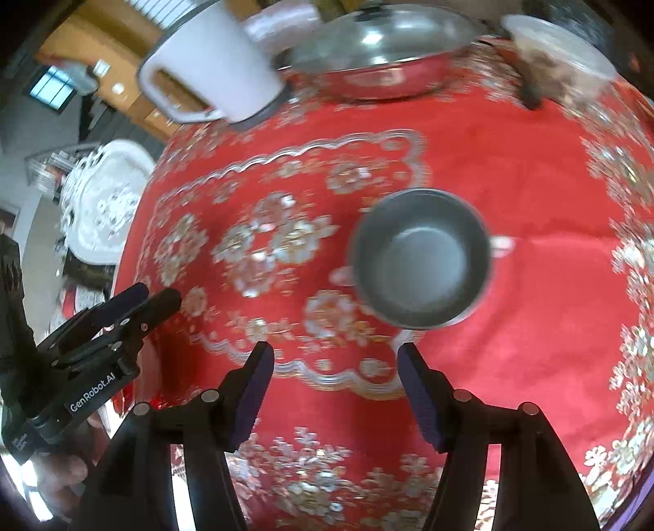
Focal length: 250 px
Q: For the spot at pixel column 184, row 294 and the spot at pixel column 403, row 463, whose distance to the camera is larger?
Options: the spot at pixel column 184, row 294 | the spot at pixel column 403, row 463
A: the spot at pixel column 184, row 294
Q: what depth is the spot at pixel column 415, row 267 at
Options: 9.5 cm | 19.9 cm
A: 19.9 cm
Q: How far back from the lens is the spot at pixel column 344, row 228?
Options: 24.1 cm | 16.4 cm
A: 24.1 cm
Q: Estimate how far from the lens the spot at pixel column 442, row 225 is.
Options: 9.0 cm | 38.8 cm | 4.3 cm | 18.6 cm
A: 18.6 cm
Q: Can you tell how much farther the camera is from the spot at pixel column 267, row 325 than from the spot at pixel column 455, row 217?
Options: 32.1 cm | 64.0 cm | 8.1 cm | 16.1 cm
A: 8.1 cm
